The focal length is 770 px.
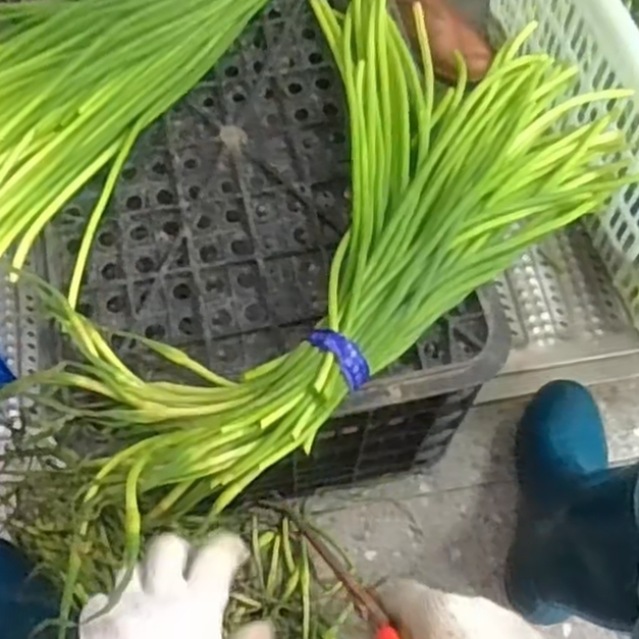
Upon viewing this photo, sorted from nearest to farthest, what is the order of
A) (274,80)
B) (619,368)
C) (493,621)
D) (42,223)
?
1. (493,621)
2. (42,223)
3. (274,80)
4. (619,368)

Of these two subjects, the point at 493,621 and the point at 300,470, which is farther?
the point at 300,470

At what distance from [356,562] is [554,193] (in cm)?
39.6

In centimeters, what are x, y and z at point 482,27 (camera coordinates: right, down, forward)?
(20.8, -37.4, 99.5)

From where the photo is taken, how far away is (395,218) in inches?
21.97

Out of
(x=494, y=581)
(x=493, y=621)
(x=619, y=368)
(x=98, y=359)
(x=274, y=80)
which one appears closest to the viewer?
(x=493, y=621)

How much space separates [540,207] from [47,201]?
384 mm

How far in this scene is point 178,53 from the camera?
62.7 cm

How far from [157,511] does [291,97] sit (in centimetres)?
35.9

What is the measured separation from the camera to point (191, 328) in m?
0.564

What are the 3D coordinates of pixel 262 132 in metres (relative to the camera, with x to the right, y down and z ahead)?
(-0.047, -0.154, 0.635)

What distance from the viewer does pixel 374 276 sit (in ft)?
1.734

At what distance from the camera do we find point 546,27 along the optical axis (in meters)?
0.808

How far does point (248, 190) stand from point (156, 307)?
12.1 centimetres

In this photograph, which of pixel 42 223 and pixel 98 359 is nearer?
pixel 98 359

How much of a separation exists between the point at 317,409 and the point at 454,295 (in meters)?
0.141

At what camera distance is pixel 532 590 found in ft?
2.181

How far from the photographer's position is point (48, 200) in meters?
0.594

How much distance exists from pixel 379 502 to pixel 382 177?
35.2 centimetres

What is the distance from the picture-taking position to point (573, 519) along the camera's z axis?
0.605 m

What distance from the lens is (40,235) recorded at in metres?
0.584

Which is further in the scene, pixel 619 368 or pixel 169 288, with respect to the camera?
pixel 619 368

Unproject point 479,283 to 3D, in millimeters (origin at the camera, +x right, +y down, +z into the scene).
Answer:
(117, -26, 566)
